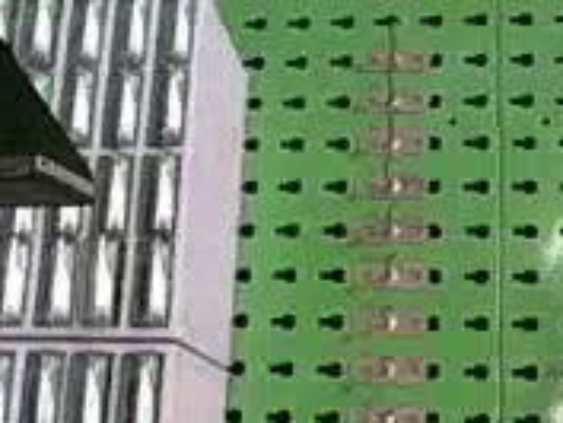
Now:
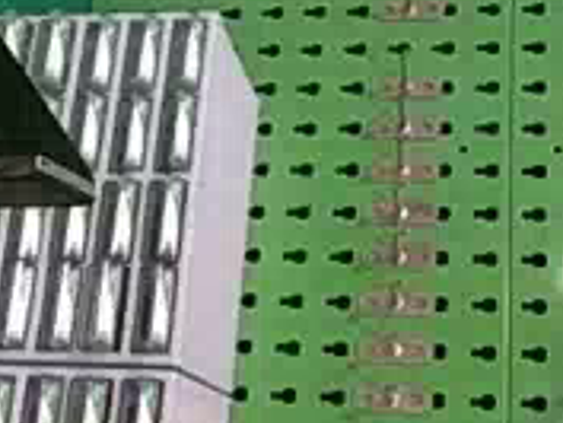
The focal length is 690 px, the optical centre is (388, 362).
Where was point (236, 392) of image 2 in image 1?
[234, 367]
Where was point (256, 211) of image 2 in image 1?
[248, 186]
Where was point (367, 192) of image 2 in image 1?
[358, 166]
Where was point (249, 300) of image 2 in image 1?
[244, 275]
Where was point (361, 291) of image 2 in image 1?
[355, 264]
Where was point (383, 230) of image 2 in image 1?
[375, 204]
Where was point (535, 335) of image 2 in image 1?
[526, 305]
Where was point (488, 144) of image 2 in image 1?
[476, 117]
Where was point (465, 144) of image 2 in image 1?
[454, 117]
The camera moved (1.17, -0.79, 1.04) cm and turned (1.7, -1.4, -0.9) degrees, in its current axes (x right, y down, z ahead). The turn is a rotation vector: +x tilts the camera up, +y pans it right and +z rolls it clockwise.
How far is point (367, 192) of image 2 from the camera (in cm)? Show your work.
Same point in image 1: (358, 166)
Lens distortion: small
With the camera's turn undone = (358, 166) rotated by (-1.7, 1.4, 0.9) degrees = (378, 188)
Shift in x = 378 − 367 = 11 px
Pixels from centre = 378 − 388 = -10 px
Depth = (focal length × move right − pixels from centre × move ahead) ÷ shift = (690 × 1.17 − (-10) × 1.04) ÷ 11 = (807.3 − (-10.4)) ÷ 11 = 817.7 ÷ 11 = 74.3 cm
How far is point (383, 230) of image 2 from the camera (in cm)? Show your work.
Same point in image 1: (375, 204)
Lens distortion: small
With the camera's turn undone = (375, 204) rotated by (-1.7, 1.4, 0.9) degrees = (394, 225)
Shift in x = 394 − 383 = 11 px
Pixels from centre = 394 − 388 = 6 px
Depth = (focal length × move right − pixels from centre × move ahead) ÷ shift = (690 × 1.17 − 6 × 1.04) ÷ 11 = (807.3 − 6.24) ÷ 11 = 801.06 ÷ 11 = 72.8 cm
